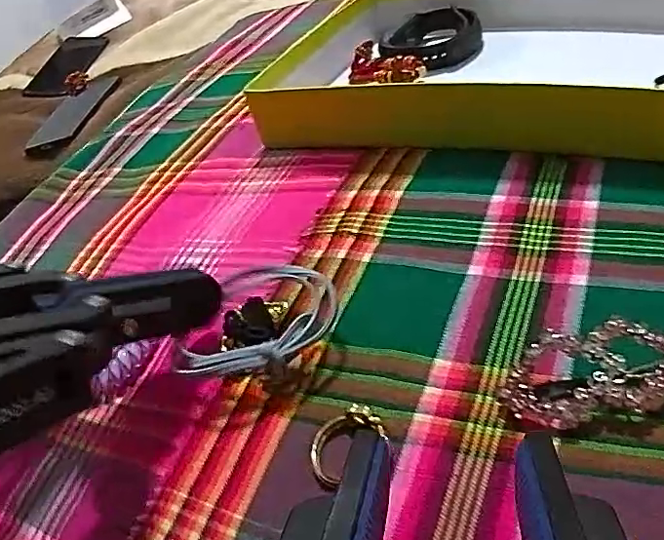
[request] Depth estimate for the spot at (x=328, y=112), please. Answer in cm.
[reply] approximately 27.3 centimetres
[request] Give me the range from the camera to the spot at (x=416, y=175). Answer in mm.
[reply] approximately 247 millimetres
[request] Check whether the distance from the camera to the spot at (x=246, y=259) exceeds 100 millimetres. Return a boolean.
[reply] true
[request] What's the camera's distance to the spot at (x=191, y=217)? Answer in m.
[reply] approximately 0.279 metres
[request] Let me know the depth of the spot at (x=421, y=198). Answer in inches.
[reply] approximately 9.2 inches
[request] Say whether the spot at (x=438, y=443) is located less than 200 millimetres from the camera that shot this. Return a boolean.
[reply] true
